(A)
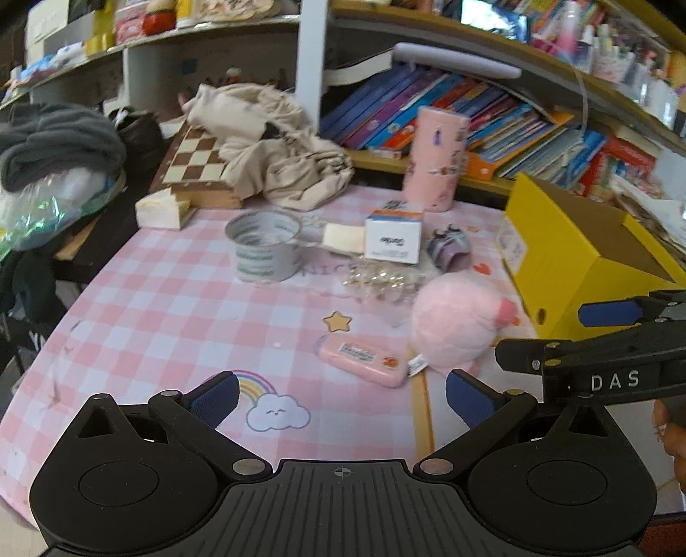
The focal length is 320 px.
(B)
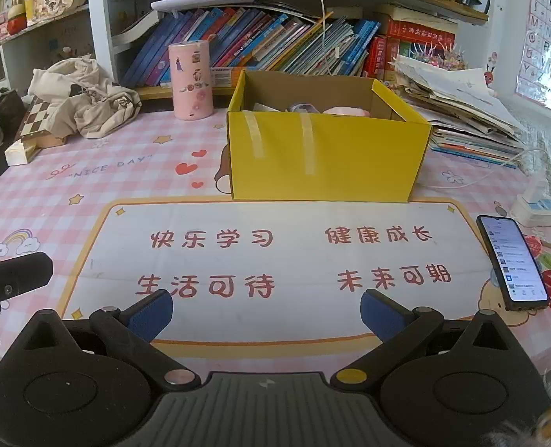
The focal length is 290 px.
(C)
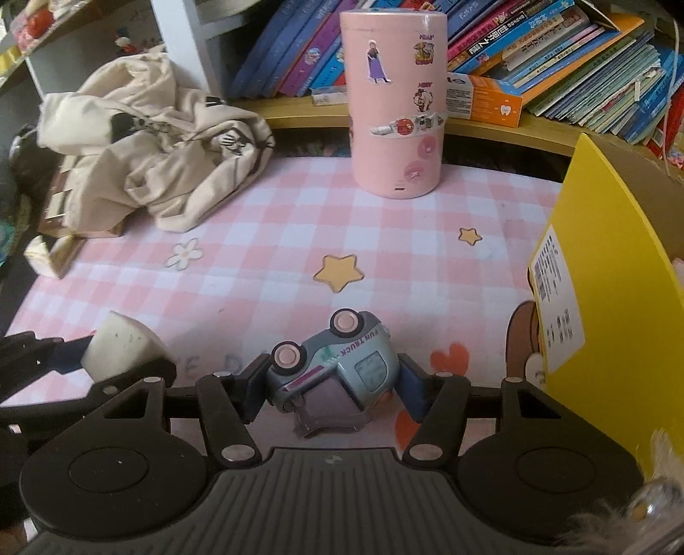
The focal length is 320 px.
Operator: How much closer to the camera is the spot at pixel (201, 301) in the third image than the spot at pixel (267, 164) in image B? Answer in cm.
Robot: 10.2
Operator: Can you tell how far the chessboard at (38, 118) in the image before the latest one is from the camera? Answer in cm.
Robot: 47.7
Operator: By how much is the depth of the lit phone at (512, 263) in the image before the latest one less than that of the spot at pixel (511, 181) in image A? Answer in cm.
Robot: 30.6
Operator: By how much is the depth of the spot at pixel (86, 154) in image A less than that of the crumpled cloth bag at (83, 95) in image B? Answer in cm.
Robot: 18.1
